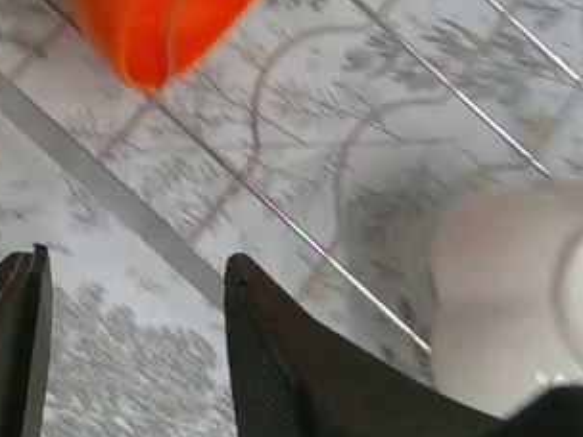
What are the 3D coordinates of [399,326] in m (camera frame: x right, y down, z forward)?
(0.040, 0.042, 0.337)

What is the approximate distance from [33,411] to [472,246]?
18.6 centimetres

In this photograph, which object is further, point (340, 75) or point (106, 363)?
point (340, 75)

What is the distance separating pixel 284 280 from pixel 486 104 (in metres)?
0.123

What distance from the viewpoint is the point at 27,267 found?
129 millimetres

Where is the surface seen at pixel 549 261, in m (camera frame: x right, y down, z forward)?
(0.075, 0.012, 0.265)

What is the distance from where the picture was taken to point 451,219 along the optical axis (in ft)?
0.953

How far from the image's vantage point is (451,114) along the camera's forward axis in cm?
36.4

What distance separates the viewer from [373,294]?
335mm

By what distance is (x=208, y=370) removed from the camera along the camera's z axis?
30.4 centimetres

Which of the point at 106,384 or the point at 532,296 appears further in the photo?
the point at 106,384

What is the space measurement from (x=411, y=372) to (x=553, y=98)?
14.1cm

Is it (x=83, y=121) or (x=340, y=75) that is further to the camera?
(x=340, y=75)

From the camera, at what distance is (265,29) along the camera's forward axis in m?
0.338

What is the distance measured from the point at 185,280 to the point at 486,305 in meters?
0.104

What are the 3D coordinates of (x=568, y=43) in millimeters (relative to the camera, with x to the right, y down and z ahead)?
(123, -80, 395)

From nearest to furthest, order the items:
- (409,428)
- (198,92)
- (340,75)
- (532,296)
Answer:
(409,428), (532,296), (198,92), (340,75)

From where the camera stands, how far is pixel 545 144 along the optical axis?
379 mm

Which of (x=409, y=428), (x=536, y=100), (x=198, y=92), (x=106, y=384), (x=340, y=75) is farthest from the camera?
(x=536, y=100)

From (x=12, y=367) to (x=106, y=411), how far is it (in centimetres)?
19.3

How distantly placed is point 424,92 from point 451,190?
0.140 ft

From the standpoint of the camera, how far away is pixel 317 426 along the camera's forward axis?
0.239ft

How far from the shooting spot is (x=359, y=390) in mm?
87
